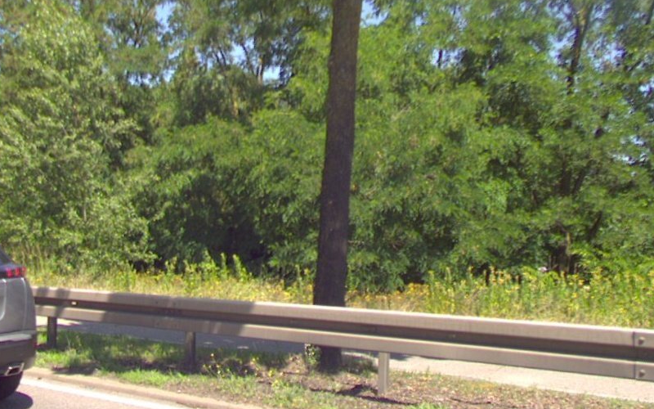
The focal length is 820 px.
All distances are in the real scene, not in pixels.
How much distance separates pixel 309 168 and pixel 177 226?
973 cm

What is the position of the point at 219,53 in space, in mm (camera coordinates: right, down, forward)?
(-3847, -5256, 29009)

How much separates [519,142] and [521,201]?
1805mm

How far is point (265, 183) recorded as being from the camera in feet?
67.4

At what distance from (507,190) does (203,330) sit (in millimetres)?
12339

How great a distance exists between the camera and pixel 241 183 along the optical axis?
21367 millimetres

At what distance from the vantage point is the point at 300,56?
956 inches

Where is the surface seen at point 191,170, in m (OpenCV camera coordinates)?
(-4.11, -1.00, 24.43)

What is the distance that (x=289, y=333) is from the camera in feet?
21.7

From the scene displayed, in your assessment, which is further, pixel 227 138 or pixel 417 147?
pixel 227 138

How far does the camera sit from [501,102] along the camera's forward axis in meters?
18.6

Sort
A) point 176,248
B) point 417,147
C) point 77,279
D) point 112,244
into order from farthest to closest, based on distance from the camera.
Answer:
point 176,248, point 112,244, point 417,147, point 77,279

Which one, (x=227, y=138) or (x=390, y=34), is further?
(x=227, y=138)

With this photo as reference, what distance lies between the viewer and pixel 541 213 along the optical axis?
20453mm

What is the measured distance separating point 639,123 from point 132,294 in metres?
15.2

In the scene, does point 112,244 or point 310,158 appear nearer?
point 310,158

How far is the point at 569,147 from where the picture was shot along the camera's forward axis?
19.1m

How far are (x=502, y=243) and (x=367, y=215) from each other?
8.96ft

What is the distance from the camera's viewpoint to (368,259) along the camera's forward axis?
51.9 ft

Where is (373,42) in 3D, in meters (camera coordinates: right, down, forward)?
(1.09, -3.98, 21.24)

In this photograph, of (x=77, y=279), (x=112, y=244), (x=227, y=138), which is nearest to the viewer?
(x=77, y=279)

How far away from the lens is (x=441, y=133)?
56.3 ft

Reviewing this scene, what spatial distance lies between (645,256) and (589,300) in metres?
3.17
